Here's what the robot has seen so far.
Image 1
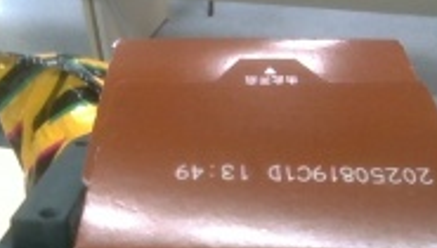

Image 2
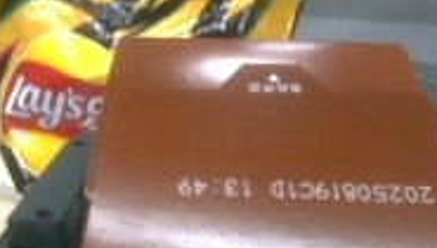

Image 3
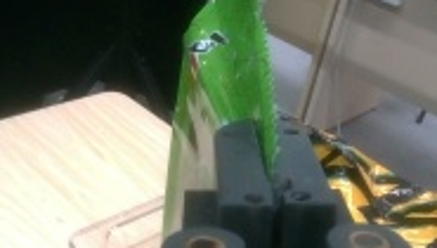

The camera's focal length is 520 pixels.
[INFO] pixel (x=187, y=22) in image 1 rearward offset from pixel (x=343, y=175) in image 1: 201.4 centimetres.
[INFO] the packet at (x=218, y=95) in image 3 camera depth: 13.5 centimetres.
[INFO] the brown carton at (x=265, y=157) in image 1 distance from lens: 7.5 centimetres.
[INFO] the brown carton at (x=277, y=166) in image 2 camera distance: 7.7 centimetres.
